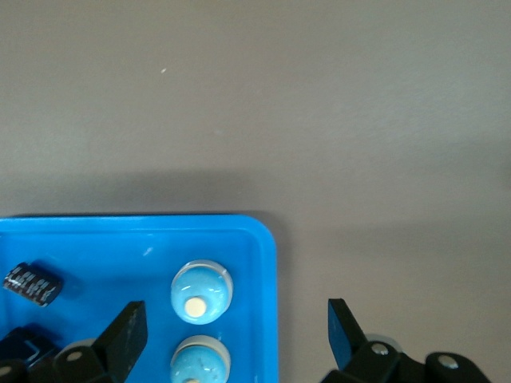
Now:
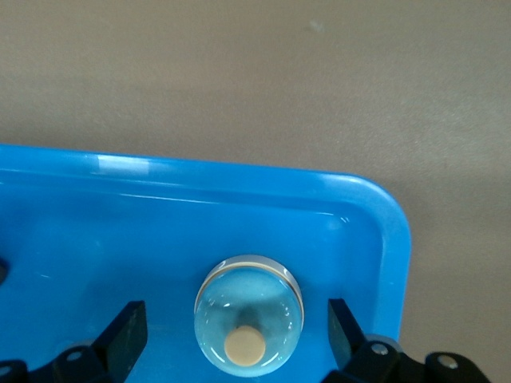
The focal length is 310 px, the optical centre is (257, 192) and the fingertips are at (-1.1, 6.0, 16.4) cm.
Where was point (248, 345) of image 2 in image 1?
[197, 306]
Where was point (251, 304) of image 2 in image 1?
[197, 286]
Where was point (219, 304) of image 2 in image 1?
[182, 287]
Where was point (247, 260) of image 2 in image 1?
[198, 262]
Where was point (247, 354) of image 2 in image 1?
[197, 311]
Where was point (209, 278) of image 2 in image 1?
[178, 274]
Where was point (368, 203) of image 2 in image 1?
[251, 229]
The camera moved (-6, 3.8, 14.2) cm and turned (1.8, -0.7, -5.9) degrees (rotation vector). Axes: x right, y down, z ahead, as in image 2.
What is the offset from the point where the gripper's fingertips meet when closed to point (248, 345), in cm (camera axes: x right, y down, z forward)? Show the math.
In image 1: (197, 306)
Lens distortion: small
Without the rotation = (197, 306) rotated by (-1.8, 0.7, 5.9) degrees = (188, 310)
Parallax in x = 188 - 248 = -60 px
Pixels from centre = 188 - 257 = -69 px
Depth = (focal length * move right - pixels from centre * move ahead) / parallax = (310 * (-6) - (-69) * 14.2) / (-60) = (-1860 - (-979.8)) / (-60) = -880.2 / (-60) = 14.7 cm
Right of the camera = (x - centre x) * depth / focal length = (248 - 257) * 14.7 / 310 = -0.4 cm
Down from the camera = (y - centre y) * depth / focal length = (345 - 192) * 14.7 / 310 = 7.3 cm
From the fingertips = (right, down, depth) - fingertips = (-0.4, 7.3, 14.7) - (-1.1, 6.0, 16.4) = (0.7, 1.3, -1.7) cm
Between the fingers? maybe
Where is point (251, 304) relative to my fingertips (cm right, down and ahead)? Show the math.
In image 1: (197, 286)
Lens distortion: small
Without the rotation = (197, 286) rotated by (-1.8, 0.7, 5.9) degrees = (190, 290)
Parallax in x = 190 - 251 = -61 px
Pixels from centre = 190 - 257 = -67 px
Depth = (focal length * move right - pixels from centre * move ahead) / parallax = (310 * (-6) - (-67) * 14.2) / (-61) = (-1860 - (-951.4)) / (-61) = -908.6 / (-61) = 14.9 cm
Right of the camera = (x - centre x) * depth / focal length = (251 - 257) * 14.9 / 310 = -0.3 cm
Down from the camera = (y - centre y) * depth / focal length = (304 - 192) * 14.9 / 310 = 5.4 cm
From the fingertips = (right, down, depth) - fingertips = (-0.3, 5.4, 14.9) - (-1.1, 6.0, 16.4) = (0.8, -0.6, -1.5) cm
Between the fingers? yes
